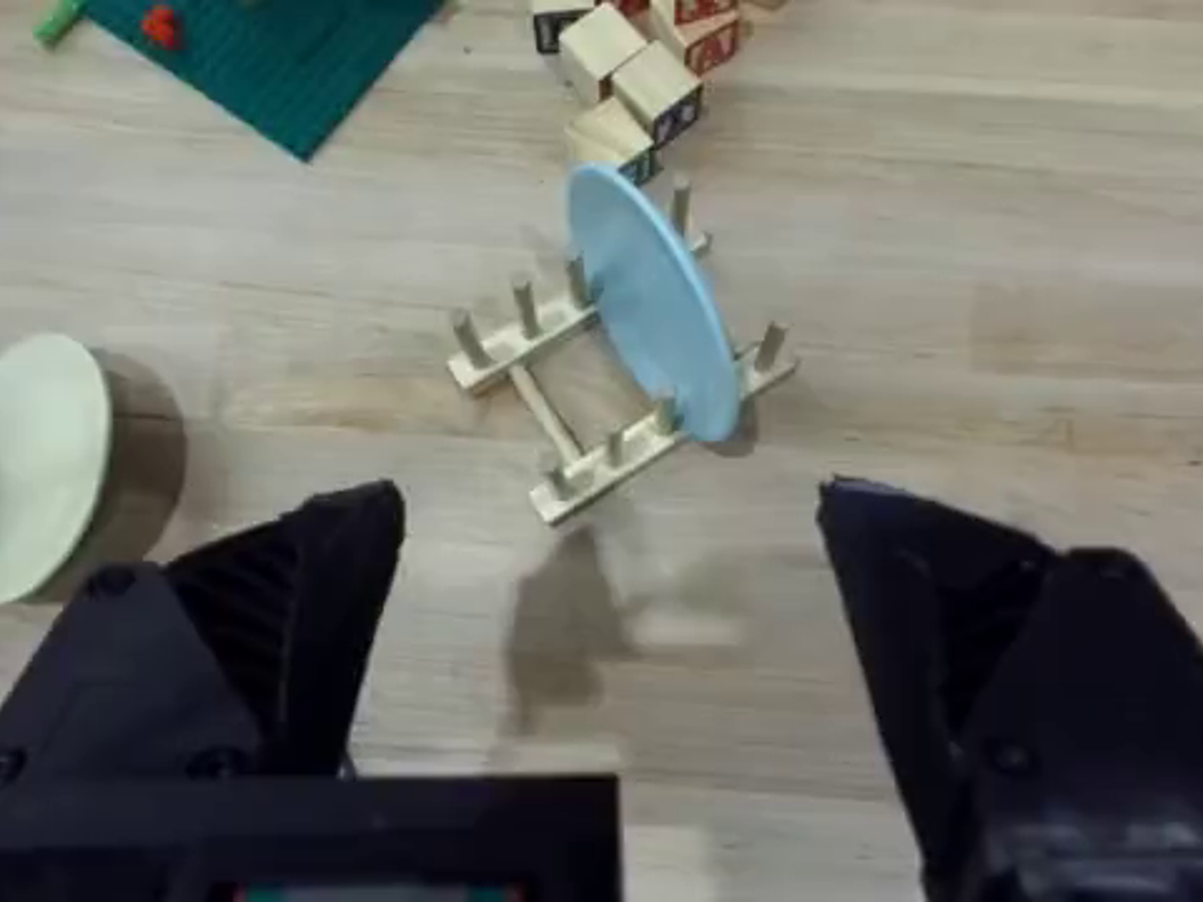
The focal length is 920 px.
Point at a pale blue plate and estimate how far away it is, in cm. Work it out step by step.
Position in the image: (647, 279)
Endpoints: (597, 167), (714, 439)
Span in pixels = sqrt((714 - 597)**2 + (439 - 167)**2) = 296 px
Physical span ~ 10.7 cm
Depth = focal length * physical span / span in pixels = 920 * 10.7 / 296 = 33.3 cm
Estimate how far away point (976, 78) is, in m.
0.43
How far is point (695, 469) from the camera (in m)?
0.40
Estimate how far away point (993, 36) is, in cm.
44.0
